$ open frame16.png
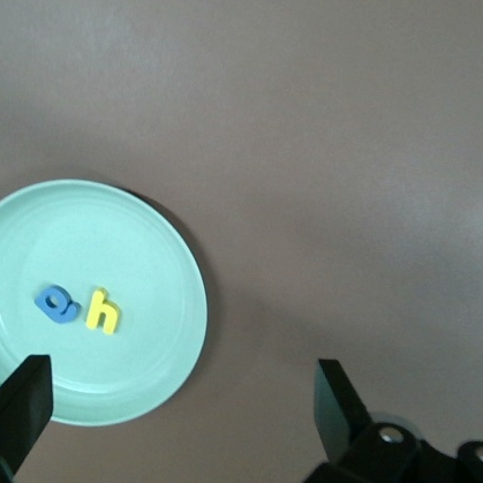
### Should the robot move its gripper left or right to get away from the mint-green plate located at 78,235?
right

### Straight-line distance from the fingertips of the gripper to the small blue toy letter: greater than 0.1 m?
yes

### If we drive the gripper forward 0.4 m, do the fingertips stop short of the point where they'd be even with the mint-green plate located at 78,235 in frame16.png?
no

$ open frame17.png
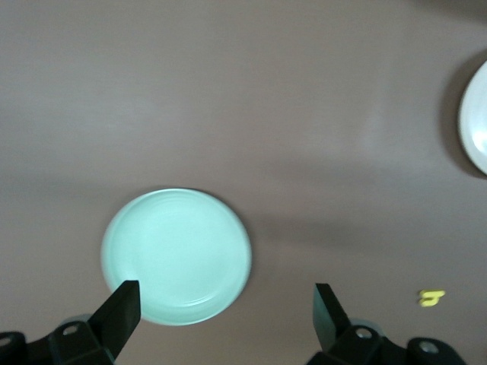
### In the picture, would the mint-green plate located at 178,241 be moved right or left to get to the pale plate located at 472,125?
right

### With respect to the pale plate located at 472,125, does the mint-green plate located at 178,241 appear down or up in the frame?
down

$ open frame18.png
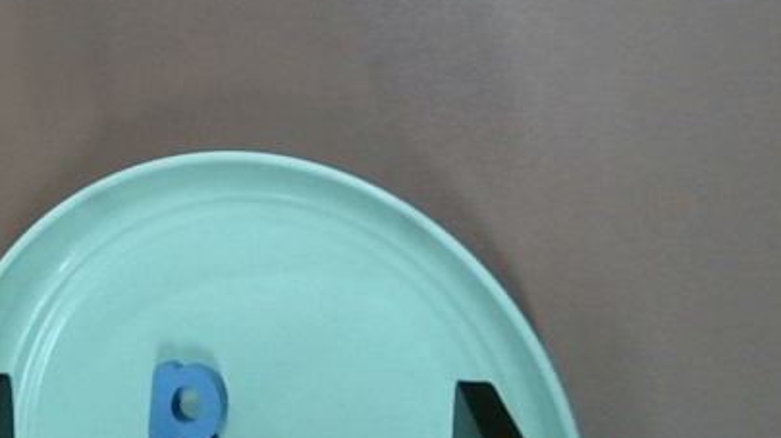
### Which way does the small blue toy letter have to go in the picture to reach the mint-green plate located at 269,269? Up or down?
up

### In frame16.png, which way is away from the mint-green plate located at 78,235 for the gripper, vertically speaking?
down

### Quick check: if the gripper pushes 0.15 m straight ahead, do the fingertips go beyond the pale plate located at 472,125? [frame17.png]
no

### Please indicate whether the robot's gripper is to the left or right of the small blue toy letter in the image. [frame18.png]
right

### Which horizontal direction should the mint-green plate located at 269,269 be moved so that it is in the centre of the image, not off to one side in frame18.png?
right

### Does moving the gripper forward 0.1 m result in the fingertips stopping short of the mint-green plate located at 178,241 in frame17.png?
yes

